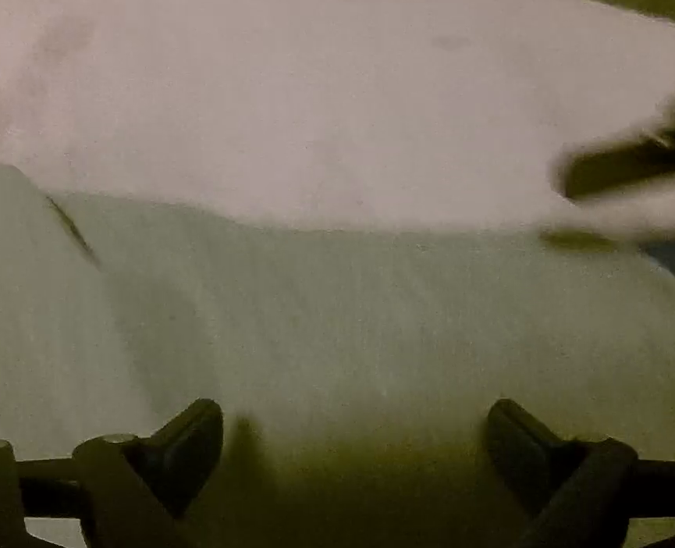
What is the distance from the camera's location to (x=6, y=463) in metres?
0.09

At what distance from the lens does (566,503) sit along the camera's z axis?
7.8 cm

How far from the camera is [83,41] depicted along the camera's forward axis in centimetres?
33.9

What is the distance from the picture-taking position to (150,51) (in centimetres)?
32.9

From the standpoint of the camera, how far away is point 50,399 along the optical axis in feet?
0.59

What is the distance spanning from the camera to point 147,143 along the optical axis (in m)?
0.28

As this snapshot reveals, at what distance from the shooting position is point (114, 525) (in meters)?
0.07

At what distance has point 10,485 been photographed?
0.08 metres

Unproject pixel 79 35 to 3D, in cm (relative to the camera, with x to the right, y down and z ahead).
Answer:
(-17.5, -16.0, 34.4)

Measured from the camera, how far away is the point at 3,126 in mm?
294
